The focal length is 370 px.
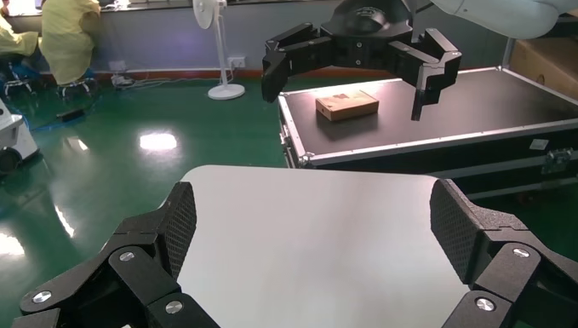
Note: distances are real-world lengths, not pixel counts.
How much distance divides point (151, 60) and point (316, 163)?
100.78 inches

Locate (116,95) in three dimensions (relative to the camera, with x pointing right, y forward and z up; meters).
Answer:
(-1.403, 3.008, 0.552)

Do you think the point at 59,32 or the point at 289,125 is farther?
the point at 59,32

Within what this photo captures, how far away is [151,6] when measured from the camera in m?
3.100

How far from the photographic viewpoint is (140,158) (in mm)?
2206

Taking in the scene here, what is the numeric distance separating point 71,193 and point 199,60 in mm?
1811

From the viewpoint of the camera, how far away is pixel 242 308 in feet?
1.738

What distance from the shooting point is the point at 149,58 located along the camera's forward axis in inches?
130.64

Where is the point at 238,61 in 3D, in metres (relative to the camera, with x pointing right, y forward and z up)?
(-0.444, 3.296, 0.902)

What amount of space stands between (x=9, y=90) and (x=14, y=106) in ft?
1.412

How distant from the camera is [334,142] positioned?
56.28 inches

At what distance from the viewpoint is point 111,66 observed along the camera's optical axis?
3357 millimetres

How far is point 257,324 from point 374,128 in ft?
3.780

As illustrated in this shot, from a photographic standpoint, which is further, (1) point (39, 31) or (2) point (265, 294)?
(1) point (39, 31)

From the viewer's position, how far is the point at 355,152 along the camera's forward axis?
4.506 ft

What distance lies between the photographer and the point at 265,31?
314.8 centimetres

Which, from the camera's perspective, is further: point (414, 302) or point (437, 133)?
point (437, 133)
